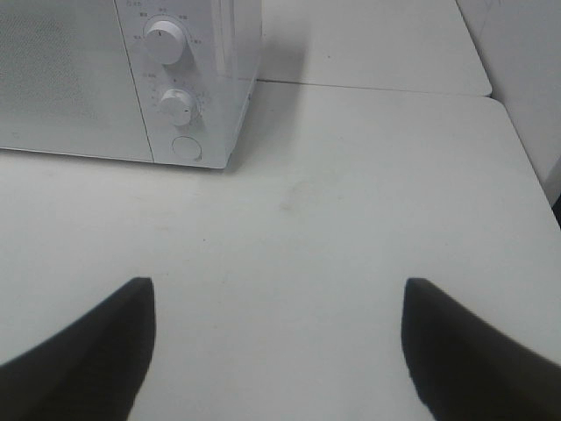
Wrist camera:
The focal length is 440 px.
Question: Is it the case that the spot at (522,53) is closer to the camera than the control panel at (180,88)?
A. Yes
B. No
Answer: B. No

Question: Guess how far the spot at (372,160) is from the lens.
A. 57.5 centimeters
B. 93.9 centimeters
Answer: A. 57.5 centimeters

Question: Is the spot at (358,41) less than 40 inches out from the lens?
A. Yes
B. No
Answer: A. Yes

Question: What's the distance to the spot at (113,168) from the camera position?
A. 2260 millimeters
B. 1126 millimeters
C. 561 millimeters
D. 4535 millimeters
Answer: C. 561 millimeters

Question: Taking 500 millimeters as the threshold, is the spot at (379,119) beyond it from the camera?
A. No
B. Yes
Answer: B. Yes

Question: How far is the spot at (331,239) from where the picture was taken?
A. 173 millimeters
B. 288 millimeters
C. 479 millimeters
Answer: C. 479 millimeters

